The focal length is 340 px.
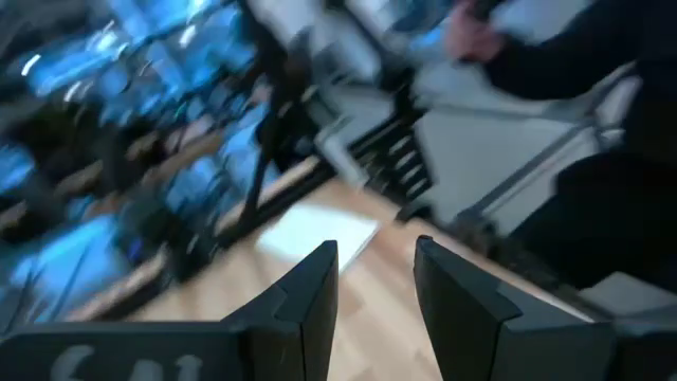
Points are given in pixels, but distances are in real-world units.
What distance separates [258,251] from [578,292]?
0.53 metres

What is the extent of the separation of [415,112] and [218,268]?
23.57 inches

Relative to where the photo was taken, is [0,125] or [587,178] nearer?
[0,125]

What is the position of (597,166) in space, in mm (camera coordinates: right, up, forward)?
(498, 53, 662)

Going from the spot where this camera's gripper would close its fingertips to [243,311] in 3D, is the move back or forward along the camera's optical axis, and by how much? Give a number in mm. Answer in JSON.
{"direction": "back", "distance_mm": 46}

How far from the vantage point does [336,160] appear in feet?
2.47

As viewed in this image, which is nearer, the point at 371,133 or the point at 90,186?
the point at 90,186

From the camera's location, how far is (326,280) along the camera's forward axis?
78 mm

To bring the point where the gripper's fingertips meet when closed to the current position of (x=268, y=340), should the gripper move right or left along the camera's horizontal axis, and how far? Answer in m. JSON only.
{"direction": "left", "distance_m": 0.019}

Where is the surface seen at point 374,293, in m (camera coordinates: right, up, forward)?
(0.044, -0.133, 0.457)

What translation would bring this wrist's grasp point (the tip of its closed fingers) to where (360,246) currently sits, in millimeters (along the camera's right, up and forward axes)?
(19, -63, 430)

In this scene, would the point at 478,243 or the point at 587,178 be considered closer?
the point at 478,243

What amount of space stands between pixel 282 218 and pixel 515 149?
59.84 inches

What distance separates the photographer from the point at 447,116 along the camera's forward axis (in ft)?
8.31

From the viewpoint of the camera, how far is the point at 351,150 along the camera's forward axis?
0.82 m

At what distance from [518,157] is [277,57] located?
1469 mm

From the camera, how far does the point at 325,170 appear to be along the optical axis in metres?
0.82

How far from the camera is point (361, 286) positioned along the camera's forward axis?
479 mm

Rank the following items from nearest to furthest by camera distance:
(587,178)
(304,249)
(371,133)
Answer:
(304,249) < (587,178) < (371,133)

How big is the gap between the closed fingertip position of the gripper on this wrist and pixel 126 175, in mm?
370

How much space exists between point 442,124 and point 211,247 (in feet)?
6.86

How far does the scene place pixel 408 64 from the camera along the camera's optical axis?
2.805ft

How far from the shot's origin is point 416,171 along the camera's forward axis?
0.91m

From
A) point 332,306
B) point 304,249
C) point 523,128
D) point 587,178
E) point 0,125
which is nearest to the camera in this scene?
point 332,306

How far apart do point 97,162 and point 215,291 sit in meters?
0.34

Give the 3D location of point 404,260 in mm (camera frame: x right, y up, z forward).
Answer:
(88, -94, 481)

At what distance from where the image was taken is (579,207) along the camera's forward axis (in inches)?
24.27
